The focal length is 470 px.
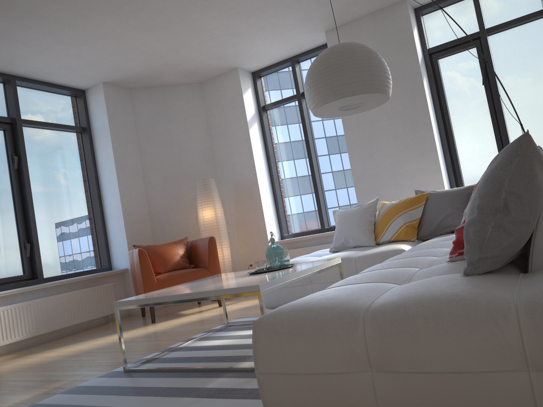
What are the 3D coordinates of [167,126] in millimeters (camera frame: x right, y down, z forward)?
(-1439, -1066, 6496)

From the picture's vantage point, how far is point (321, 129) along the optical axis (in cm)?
627

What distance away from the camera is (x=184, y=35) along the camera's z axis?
5.13 meters

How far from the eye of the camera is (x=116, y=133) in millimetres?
6088

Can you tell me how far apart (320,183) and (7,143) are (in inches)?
149

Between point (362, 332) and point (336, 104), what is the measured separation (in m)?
2.04

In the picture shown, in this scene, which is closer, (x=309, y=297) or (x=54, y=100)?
(x=309, y=297)

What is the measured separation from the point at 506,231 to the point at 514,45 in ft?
14.6

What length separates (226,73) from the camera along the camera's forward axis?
6.45 meters

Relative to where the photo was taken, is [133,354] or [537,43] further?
[537,43]

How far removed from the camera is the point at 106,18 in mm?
4506

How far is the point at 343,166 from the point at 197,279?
2404mm

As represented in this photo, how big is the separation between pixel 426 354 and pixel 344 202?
4.89 metres

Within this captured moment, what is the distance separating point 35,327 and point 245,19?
3852 millimetres

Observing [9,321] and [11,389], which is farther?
[9,321]

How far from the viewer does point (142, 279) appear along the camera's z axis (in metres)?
4.88

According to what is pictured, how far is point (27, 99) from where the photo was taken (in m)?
5.61

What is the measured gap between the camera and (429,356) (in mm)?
1286

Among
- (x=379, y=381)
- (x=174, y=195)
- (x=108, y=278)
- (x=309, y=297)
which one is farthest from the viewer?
(x=174, y=195)

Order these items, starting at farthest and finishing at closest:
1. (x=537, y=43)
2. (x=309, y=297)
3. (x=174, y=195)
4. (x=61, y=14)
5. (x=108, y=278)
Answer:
(x=174, y=195), (x=108, y=278), (x=537, y=43), (x=61, y=14), (x=309, y=297)

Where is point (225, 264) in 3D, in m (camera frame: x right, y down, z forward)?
(-0.59, 0.78, 5.97)

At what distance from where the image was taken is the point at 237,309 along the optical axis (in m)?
4.83

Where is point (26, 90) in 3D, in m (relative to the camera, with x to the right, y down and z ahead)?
(-2.93, -1.35, 5.61)
